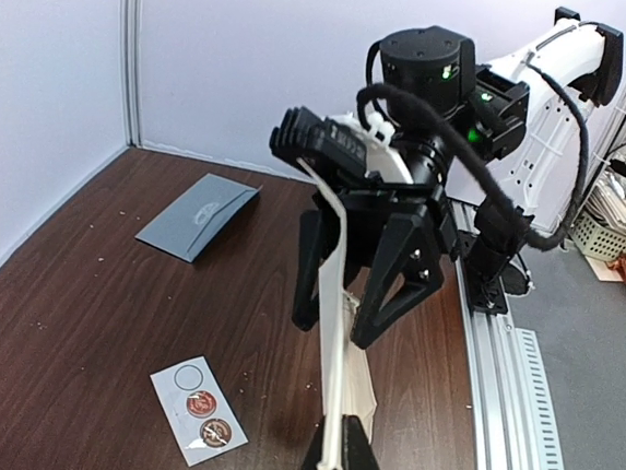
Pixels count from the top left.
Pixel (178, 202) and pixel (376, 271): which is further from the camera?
pixel (178, 202)
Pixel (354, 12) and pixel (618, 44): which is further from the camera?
pixel (354, 12)
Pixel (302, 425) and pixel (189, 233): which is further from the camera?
pixel (189, 233)
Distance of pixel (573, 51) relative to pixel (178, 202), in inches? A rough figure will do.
24
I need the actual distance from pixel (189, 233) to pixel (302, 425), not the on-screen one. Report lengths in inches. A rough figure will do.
13
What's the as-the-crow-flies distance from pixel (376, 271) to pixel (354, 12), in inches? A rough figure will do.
22
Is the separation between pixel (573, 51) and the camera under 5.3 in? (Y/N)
N
